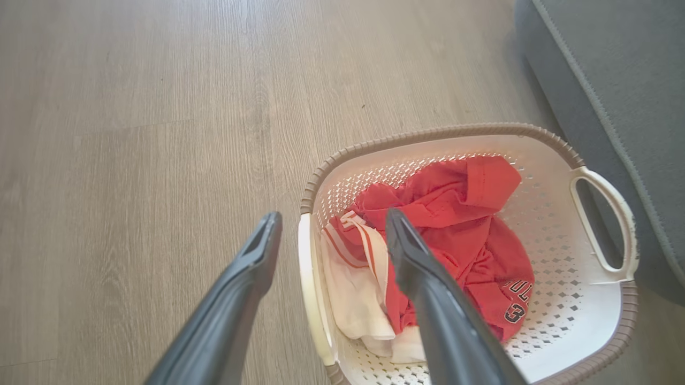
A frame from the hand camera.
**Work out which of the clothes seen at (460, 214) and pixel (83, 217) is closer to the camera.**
The clothes seen at (460, 214)

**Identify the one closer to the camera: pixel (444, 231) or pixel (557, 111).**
Pixel (444, 231)

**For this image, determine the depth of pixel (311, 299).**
Roughly 19.1cm

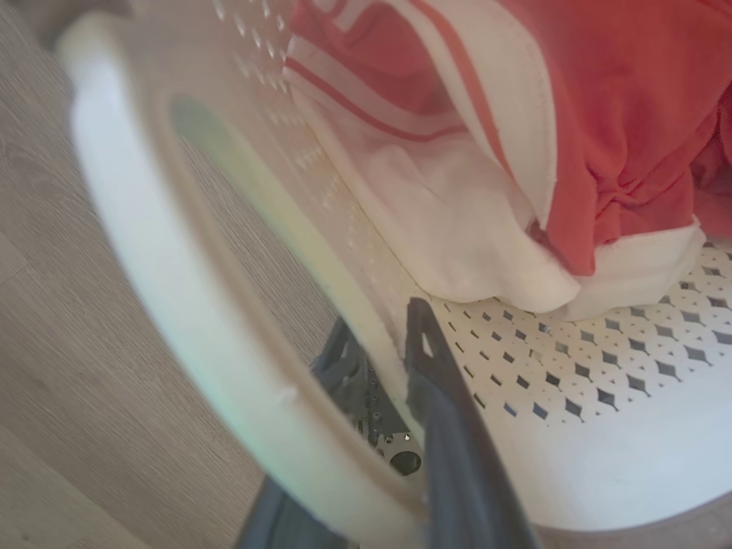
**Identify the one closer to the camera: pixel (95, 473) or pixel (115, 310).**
Pixel (115, 310)

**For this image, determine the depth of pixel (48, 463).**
Roughly 48.6cm

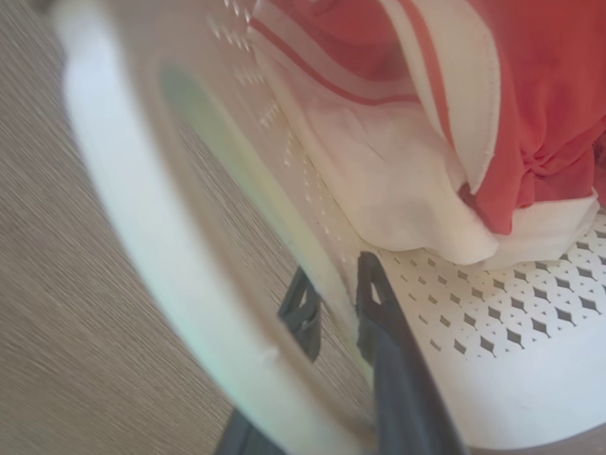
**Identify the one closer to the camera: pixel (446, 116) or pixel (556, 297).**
Pixel (446, 116)

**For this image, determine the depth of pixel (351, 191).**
Roughly 14.6cm

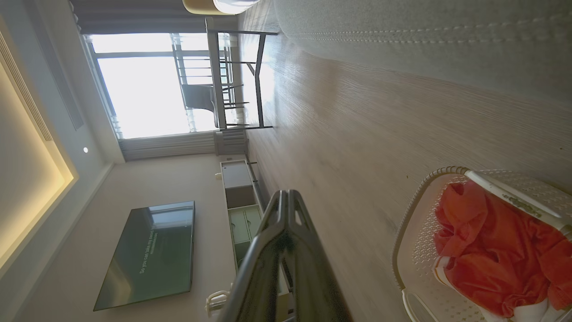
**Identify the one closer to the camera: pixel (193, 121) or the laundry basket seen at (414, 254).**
The laundry basket seen at (414, 254)

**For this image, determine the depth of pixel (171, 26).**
Roughly 319.4cm

